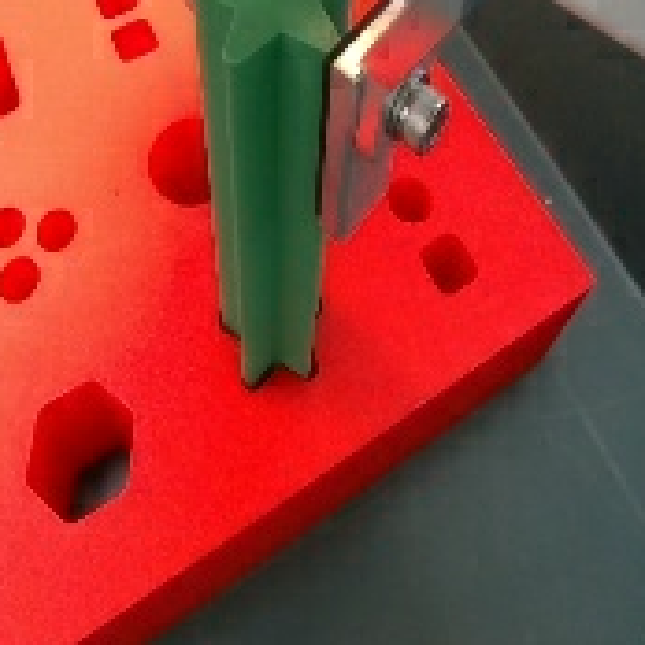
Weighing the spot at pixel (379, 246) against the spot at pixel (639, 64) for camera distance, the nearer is the spot at pixel (379, 246).
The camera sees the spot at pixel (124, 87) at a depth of 241 mm.
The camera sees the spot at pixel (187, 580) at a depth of 182 mm.
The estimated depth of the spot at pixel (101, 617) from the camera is 166 mm.
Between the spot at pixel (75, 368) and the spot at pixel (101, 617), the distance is 62 mm.
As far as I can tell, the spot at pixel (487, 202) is 237 mm from the camera.
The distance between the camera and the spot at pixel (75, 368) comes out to 192 mm.
